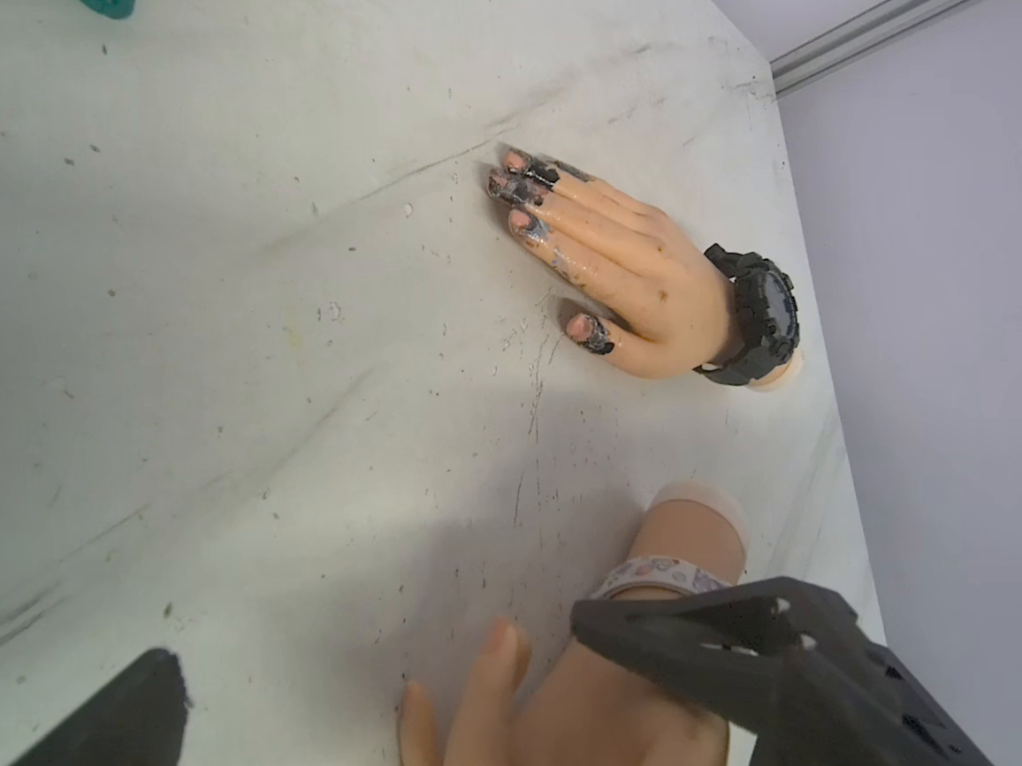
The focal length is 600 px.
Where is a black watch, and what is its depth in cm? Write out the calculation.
Position in the image: (766, 307)
Edge pixels: (746, 384), (754, 253)
Span in the image = √((754 - 746)² + (384 - 253)²) = 131 px
Physical span ≈ 7.0 cm
Depth = focal length · physical span / span in the image = 600 · 7.0 / 131 = 32.1 cm
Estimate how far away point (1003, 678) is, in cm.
54.7
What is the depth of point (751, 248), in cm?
50.1
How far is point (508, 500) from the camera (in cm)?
23.9
